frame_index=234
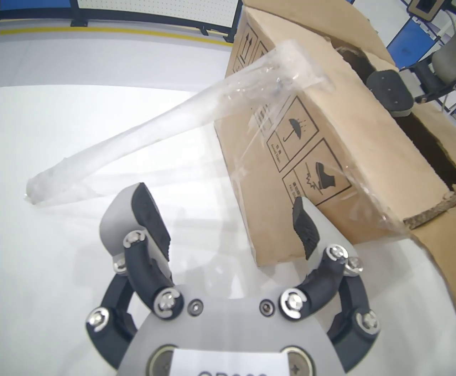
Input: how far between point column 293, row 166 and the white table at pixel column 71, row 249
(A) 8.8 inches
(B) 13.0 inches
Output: (A) 8.8 inches
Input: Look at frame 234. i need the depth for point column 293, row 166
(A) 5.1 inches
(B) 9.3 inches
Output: (A) 5.1 inches
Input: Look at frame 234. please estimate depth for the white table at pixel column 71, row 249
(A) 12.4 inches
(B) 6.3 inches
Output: (B) 6.3 inches
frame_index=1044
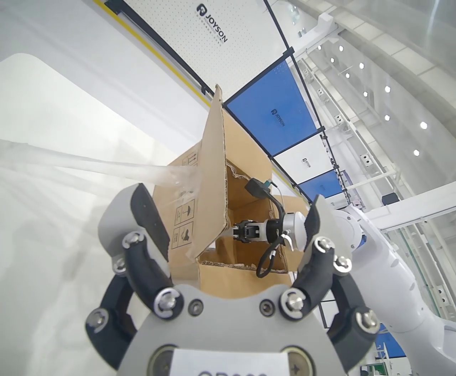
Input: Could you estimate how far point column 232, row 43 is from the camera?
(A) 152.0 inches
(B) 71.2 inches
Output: (B) 71.2 inches
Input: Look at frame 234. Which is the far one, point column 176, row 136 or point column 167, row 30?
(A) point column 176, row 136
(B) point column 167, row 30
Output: (B) point column 167, row 30
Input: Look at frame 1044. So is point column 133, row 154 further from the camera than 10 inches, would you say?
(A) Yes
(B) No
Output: (A) Yes
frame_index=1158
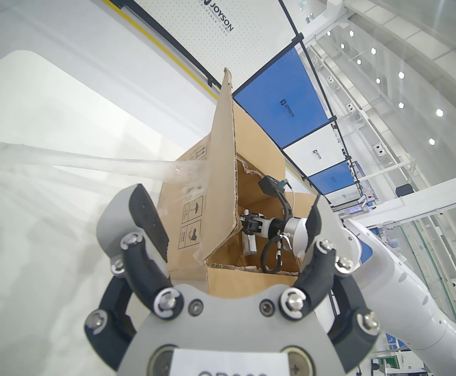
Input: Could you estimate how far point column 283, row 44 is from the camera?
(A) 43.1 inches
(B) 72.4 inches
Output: (B) 72.4 inches
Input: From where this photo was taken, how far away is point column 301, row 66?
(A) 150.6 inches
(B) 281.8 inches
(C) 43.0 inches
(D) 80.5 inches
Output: (D) 80.5 inches
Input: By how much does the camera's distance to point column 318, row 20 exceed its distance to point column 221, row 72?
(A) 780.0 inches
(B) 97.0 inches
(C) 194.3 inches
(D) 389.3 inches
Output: (B) 97.0 inches
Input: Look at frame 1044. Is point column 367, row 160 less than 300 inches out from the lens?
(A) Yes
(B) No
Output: (A) Yes
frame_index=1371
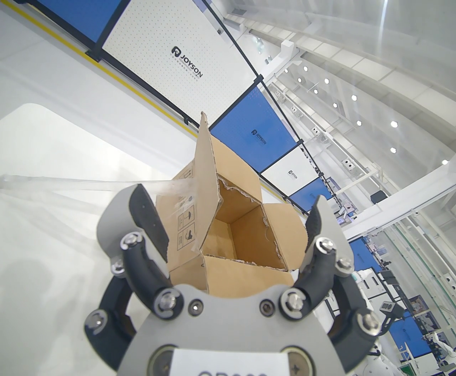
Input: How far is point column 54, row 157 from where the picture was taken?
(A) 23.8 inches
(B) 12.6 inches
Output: (B) 12.6 inches
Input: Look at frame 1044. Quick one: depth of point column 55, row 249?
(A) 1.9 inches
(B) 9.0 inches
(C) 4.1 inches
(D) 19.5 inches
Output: (B) 9.0 inches
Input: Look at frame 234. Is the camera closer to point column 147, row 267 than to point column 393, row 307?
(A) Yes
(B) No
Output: (A) Yes
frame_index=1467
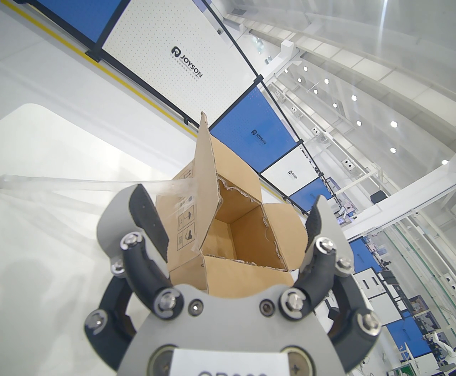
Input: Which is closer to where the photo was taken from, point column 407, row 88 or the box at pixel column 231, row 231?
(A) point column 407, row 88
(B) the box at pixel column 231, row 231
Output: (B) the box at pixel column 231, row 231
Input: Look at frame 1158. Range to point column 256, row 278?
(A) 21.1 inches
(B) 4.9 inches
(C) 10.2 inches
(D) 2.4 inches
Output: (C) 10.2 inches
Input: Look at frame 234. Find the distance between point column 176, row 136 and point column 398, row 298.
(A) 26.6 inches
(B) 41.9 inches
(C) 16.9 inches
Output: (C) 16.9 inches
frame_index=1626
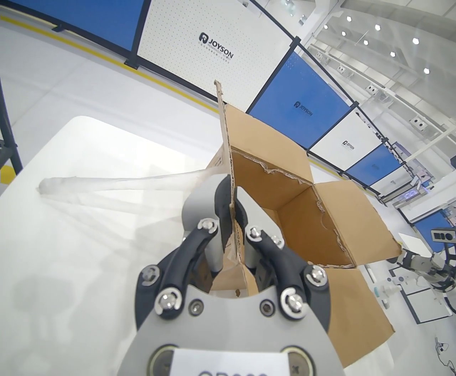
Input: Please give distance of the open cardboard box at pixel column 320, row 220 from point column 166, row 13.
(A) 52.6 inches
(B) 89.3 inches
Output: (B) 89.3 inches
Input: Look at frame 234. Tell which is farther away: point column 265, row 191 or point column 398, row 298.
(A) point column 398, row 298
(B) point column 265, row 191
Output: (A) point column 398, row 298
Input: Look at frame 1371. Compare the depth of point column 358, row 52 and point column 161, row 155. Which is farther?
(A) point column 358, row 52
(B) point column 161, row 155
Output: (A) point column 358, row 52
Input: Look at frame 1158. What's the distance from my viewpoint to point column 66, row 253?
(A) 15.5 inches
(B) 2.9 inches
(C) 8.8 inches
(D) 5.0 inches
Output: (C) 8.8 inches
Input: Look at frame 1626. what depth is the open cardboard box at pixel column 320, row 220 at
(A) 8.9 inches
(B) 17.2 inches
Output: (B) 17.2 inches
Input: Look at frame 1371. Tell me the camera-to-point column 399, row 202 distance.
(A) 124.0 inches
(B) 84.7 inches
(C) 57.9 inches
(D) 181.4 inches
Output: (D) 181.4 inches
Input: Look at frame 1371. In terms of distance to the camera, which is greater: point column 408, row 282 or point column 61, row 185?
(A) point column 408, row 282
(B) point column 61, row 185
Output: (A) point column 408, row 282
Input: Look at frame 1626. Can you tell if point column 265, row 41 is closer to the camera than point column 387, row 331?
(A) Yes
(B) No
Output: (B) No
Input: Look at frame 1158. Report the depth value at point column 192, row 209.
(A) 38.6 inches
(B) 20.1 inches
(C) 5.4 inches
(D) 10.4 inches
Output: (D) 10.4 inches
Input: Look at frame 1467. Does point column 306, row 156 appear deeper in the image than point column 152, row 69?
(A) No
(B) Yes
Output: (B) Yes
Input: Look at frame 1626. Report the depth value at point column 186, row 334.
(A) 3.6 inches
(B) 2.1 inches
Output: (B) 2.1 inches
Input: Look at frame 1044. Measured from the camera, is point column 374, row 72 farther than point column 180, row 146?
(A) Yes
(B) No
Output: (A) Yes
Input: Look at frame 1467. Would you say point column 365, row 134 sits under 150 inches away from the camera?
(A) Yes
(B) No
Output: (B) No
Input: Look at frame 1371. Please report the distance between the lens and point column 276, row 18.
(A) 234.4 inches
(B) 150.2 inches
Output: (A) 234.4 inches
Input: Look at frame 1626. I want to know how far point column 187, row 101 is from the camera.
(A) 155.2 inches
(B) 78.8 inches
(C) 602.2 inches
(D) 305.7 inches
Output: (B) 78.8 inches
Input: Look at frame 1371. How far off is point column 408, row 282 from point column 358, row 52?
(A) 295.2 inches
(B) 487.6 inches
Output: (A) 295.2 inches
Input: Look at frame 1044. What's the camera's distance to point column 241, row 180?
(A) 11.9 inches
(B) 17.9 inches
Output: (B) 17.9 inches
